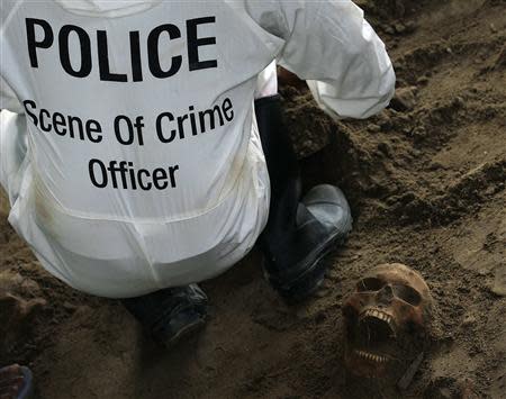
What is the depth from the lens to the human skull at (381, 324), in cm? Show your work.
Edge pixels: (397, 262), (397, 384)
Real size across the view ≈ 26.8 cm
Apparent size = 384 - 262 = 122 px
Focal length ≈ 850 px
Distance from the camera = focal length * real size / apparent size = 850 * 26.8 / 122 = 186.7 cm
